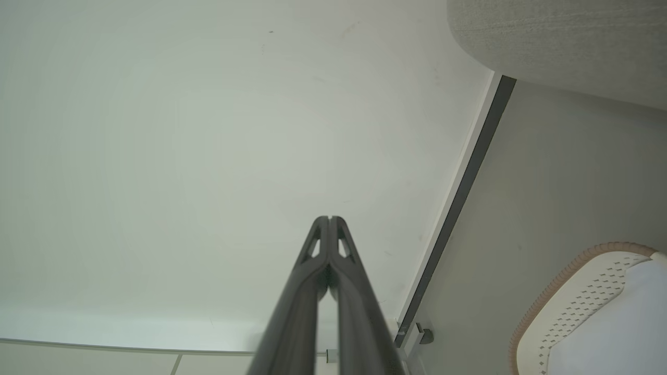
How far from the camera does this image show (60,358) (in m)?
0.752

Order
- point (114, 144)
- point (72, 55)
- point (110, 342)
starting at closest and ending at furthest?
point (72, 55), point (114, 144), point (110, 342)

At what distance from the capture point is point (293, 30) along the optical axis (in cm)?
53.0

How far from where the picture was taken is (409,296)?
38.74 inches

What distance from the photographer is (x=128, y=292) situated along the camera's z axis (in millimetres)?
913

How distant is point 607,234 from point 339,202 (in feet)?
1.869

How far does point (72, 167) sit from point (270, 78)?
23.66 inches

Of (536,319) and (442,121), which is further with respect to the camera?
(442,121)

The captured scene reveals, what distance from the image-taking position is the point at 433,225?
2.669 feet

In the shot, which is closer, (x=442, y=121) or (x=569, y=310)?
(x=569, y=310)

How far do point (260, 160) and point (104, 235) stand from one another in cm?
57.6

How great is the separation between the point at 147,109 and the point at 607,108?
0.941 meters

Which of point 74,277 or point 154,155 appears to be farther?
point 74,277

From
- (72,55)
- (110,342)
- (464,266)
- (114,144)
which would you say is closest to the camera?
(72,55)

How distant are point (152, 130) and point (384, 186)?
624 millimetres

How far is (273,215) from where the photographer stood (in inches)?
30.34

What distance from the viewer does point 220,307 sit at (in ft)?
3.194

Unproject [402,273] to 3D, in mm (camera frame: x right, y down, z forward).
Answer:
(256, 241, 923)

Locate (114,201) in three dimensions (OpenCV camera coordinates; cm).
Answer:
(-63.1, -1.7, 71.8)

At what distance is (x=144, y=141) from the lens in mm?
635

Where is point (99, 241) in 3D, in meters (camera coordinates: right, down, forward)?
(-0.747, 0.110, 0.790)

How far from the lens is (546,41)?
203 mm

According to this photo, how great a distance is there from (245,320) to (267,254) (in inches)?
14.71
